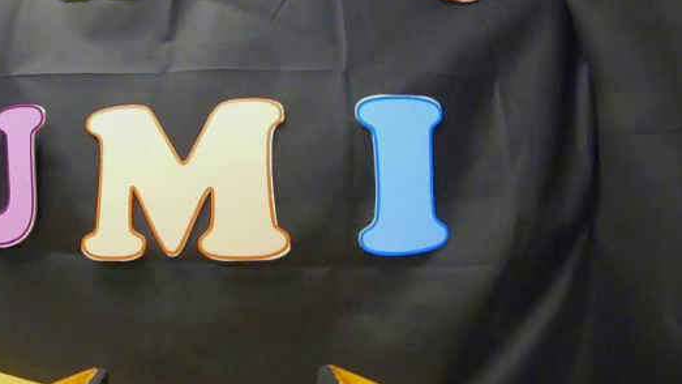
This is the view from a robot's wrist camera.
estimated depth of the spot at (511, 157): 75.9 cm
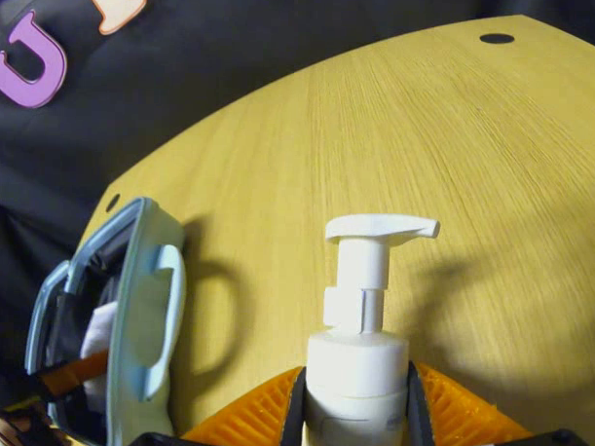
estimated depth of the wooden table located at (512, 178): 19.4 cm
